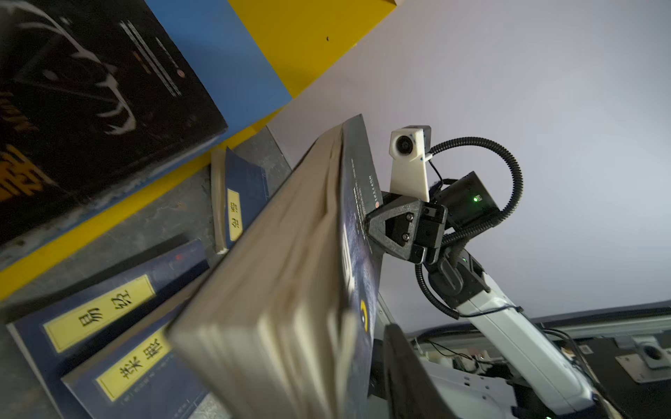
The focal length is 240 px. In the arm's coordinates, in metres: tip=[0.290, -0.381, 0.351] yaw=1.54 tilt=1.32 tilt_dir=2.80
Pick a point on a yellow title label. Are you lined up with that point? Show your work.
Yellow title label: at (78, 323)
Where the gripper would land, going straight down: (110, 392)
Error right in the image ~ -0.053 m
Error up in the image ~ 0.053 m
Image right, in the arm's axes = (cos(yaw), sin(yaw)) = (cos(1.54), sin(1.54)) = (0.031, 1.000)
Image up, in the arm's axes = (-sin(yaw), cos(yaw)) = (-1.000, 0.031)
Move = error right * image right + error up * image up = -0.053 * (0.031, 1.000) + 0.053 * (-1.000, 0.031) = (-0.055, -0.051) m
Goal = tip + move = (0.290, -0.381) + (-0.055, -0.051) = (0.235, -0.432) m
Length of the move = sqrt((-0.055)**2 + (-0.051)**2) = 0.075 m
Lined up (within 0.02 m)? 0.075 >= 0.02, so no
